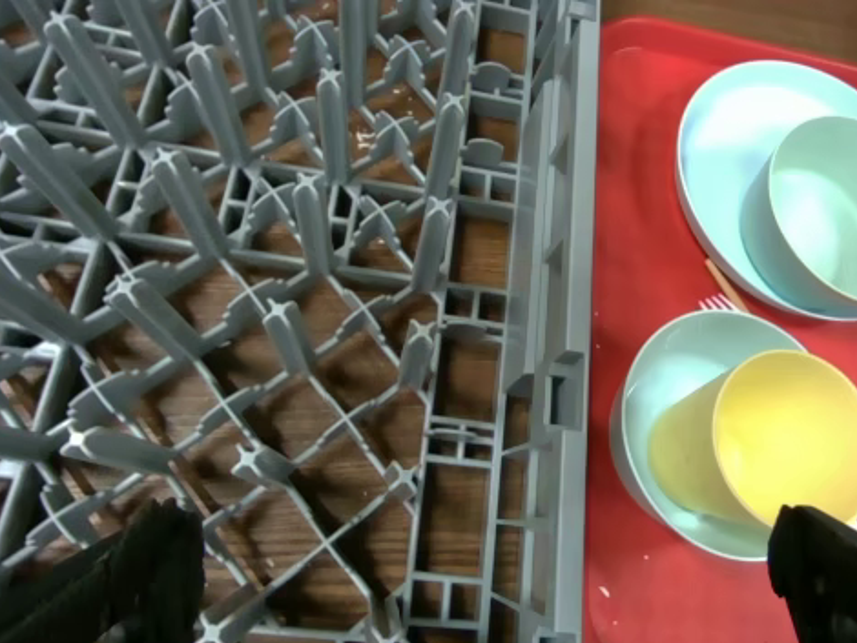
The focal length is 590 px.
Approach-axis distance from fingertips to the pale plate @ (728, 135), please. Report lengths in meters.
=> 0.335 meters
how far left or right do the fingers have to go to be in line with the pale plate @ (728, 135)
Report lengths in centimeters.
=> right by 15.6 centimeters
